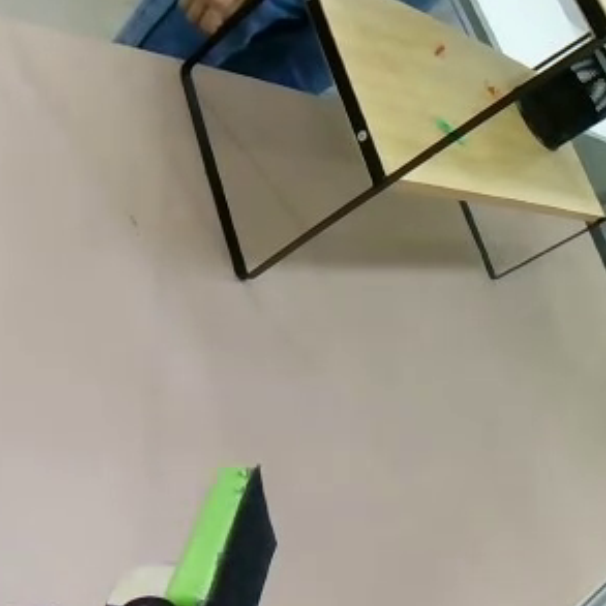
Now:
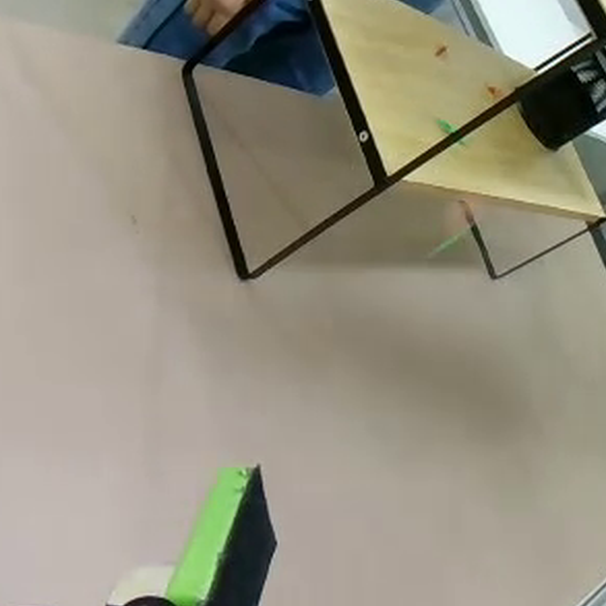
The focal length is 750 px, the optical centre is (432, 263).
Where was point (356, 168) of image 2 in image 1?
[355, 168]
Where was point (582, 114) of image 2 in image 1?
[581, 114]
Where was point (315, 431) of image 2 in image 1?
[314, 431]
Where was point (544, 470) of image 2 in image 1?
[544, 470]
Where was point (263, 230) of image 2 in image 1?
[262, 231]
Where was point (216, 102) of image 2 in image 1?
[214, 102]
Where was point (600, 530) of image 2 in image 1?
[600, 530]
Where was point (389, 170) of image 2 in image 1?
[388, 170]
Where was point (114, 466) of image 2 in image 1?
[113, 466]
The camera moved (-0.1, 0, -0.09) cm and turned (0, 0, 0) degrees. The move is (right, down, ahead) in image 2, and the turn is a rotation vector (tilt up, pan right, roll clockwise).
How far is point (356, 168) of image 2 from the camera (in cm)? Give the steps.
In image 1: (355, 168)
Lens distortion: small
Corrected for the turn = (355, 168) rotated by (0, 0, 0) degrees = (355, 168)
Disparity in x = 355 - 356 = -1 px, too small to triangulate
Depth by eye ≈ 77.5 cm
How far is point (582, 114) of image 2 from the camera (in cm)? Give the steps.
In image 1: (581, 114)
Lens distortion: small
Corrected for the turn = (581, 114) rotated by (0, 0, 0) degrees = (581, 114)
Disparity in x = 581 - 582 = -1 px, too small to triangulate
Depth by eye ≈ 76.5 cm
